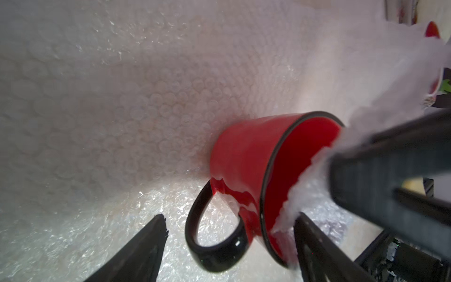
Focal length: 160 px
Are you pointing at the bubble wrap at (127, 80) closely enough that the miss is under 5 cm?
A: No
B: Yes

A

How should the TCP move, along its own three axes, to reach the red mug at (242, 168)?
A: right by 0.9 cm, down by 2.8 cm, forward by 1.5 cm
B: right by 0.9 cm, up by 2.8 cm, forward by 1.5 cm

B

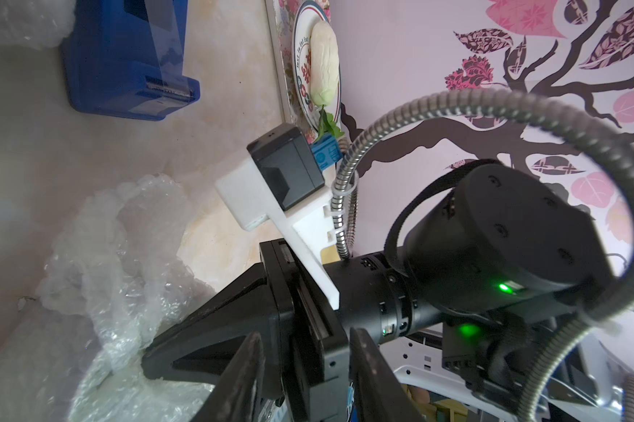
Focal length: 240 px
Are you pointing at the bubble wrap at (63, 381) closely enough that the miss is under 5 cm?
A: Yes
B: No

B

